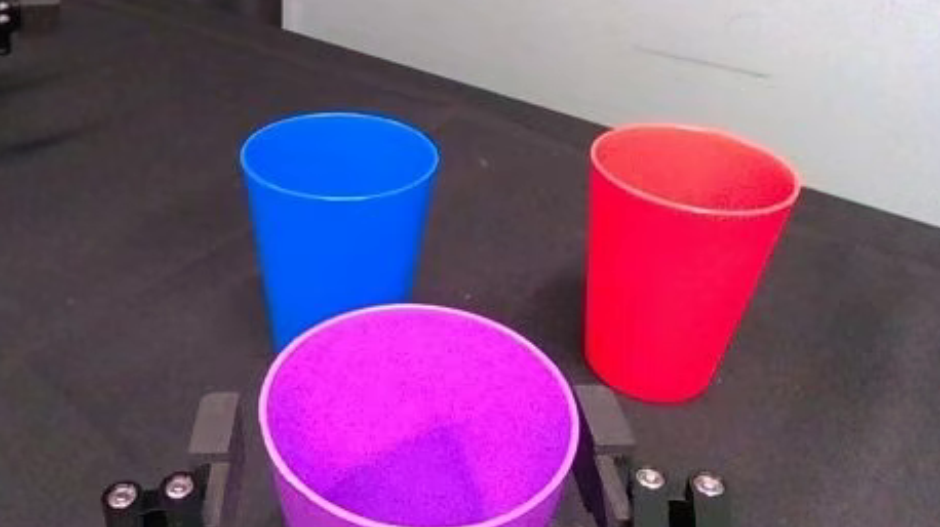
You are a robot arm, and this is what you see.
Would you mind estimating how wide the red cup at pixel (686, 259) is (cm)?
Around 5.6 centimeters across.
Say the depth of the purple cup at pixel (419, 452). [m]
Estimated at 0.190 meters.
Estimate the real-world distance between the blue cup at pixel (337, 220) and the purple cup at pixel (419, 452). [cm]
About 7.3 centimeters, straight-line.
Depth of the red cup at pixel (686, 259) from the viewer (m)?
Depth: 0.241 meters.
